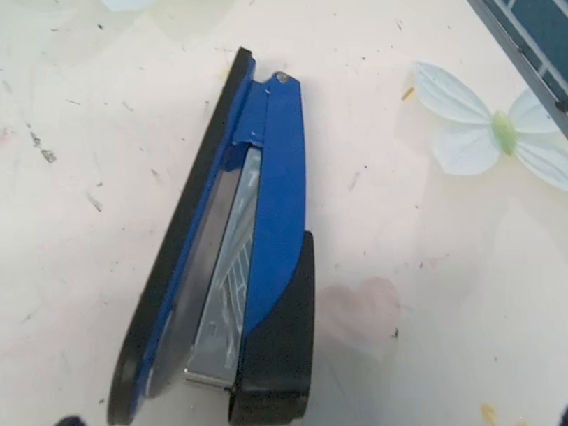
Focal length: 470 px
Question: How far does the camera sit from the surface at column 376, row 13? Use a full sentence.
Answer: The distance from the camera to the surface at column 376, row 13 is 319 mm.

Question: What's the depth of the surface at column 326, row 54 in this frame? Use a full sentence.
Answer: From the viewpoint of this photo, the surface at column 326, row 54 is 292 mm away.

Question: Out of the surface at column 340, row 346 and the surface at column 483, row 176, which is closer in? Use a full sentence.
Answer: Checking the surface at column 340, row 346 against the surface at column 483, row 176, the one with less depth is the surface at column 340, row 346.

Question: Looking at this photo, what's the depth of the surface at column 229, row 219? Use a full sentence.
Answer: Relative to the camera, the surface at column 229, row 219 sits at a depth of 188 mm.

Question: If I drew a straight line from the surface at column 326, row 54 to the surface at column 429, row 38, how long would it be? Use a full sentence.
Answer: A straight line from the surface at column 326, row 54 to the surface at column 429, row 38 would be 77 mm long.

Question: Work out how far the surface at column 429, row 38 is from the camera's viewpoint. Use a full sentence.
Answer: The estimated depth of the surface at column 429, row 38 from the camera is 310 mm.

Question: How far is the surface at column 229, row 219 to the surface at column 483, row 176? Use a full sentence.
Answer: The distance from the surface at column 229, row 219 to the surface at column 483, row 176 is 148 mm.

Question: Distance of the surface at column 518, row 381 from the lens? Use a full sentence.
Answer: The camera is separated from the surface at column 518, row 381 by 198 mm.

